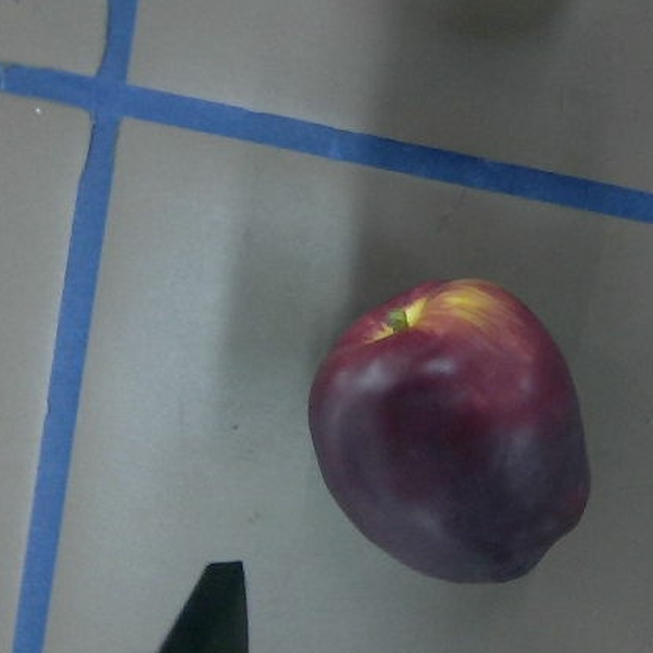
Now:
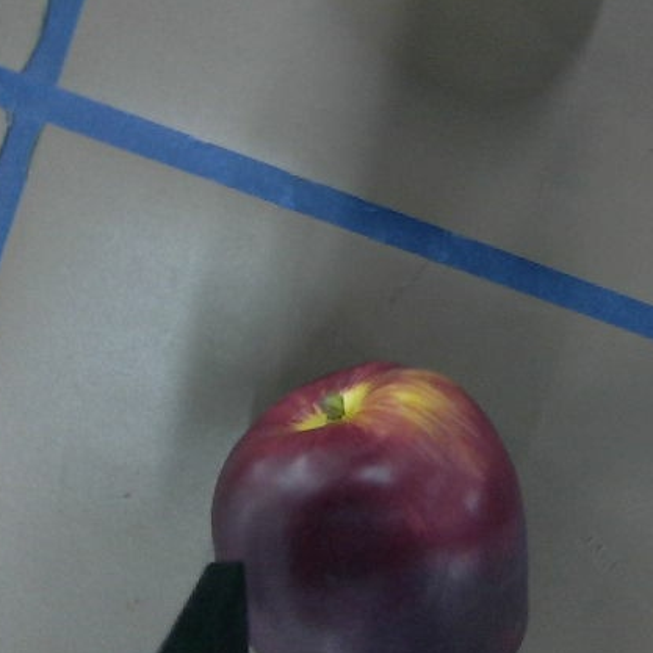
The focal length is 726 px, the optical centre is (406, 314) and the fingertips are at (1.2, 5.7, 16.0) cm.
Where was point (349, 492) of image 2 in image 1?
[419, 383]
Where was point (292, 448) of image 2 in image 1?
[366, 355]
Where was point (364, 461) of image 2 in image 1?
[428, 357]
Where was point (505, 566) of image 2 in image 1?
[561, 432]
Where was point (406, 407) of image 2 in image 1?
[458, 309]
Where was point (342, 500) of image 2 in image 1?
[413, 391]
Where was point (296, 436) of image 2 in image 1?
[369, 346]
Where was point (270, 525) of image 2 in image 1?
[357, 419]
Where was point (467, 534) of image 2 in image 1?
[524, 407]
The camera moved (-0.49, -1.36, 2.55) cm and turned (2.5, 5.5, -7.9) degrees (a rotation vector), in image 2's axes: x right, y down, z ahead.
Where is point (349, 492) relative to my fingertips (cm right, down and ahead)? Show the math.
Match in image 1: (419, 383)
Lens distortion: small
Corrected for the turn = (419, 383) rotated by (-2.5, -5.5, 7.9) degrees = (337, 412)
Disparity in y = 412 - 492 = -80 px
Pixels from centre = 412 - 314 = 98 px
Depth = (focal length × move down - pixels from centre × move ahead) / disparity = (726 × (-1.36) - 98 × 2.55) / (-80) = (-987.36 - 249.9) / (-80) = -1237.26 / (-80) = 15.5 cm
Right of the camera = (x - centre x) × depth / focal length = (349 - 406) × 15.5 / 726 = -1.2 cm
Down from the camera = (y - centre y) × depth / focal length = (492 - 314) × 15.5 / 726 = 3.8 cm
Offset = (right, down, depth) - fingertips = (-1.2, 3.8, 15.5) - (1.2, 5.7, 16.0) = (-2.4, -1.9, -0.5) cm
Between the fingers? no
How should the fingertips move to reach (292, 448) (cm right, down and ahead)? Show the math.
Match in image 1: (366, 355)
Lens distortion: small
Corrected for the turn = (366, 355) rotated by (-2.5, -5.5, 7.9) degrees = (288, 377)
Disparity in y = 377 - 448 = -71 px
Pixels from centre = 377 - 314 = 63 px
Depth = (focal length × move down - pixels from centre × move ahead) / disparity = (726 × (-1.36) - 63 × 2.55) / (-71) = (-987.36 - 160.65) / (-71) = -1148.01 / (-71) = 16.2 cm
Right of the camera = (x - centre x) × depth / focal length = (292 - 406) × 16.2 / 726 = -2.5 cm
Down from the camera = (y - centre y) × depth / focal length = (448 - 314) × 16.2 / 726 = 3.0 cm
Offset = (right, down, depth) - fingertips = (-2.5, 3.0, 16.2) - (1.2, 5.7, 16.0) = (-3.7, -2.7, 0.2) cm
Between the fingers? no
